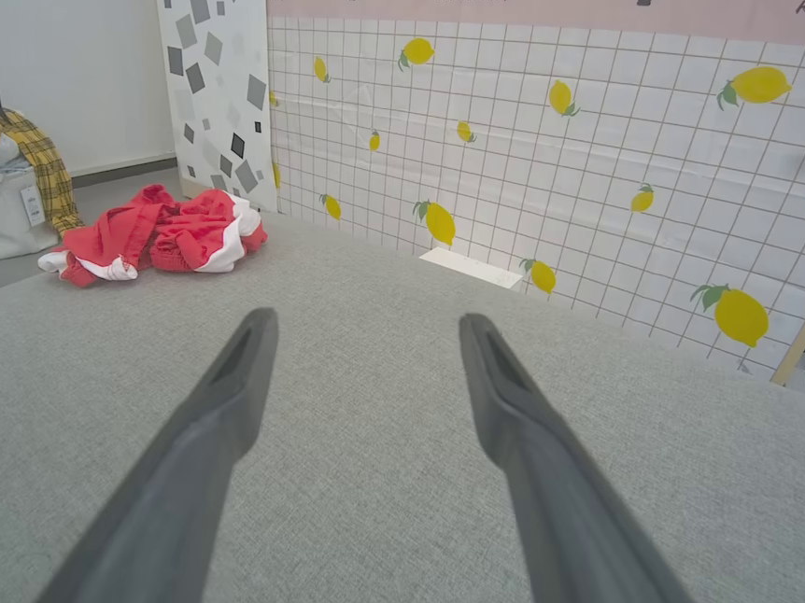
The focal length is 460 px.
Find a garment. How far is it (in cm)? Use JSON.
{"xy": [166, 234], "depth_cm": 47.7}
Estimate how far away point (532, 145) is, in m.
0.87
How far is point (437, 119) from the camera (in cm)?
97.2
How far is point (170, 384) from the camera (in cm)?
33.5
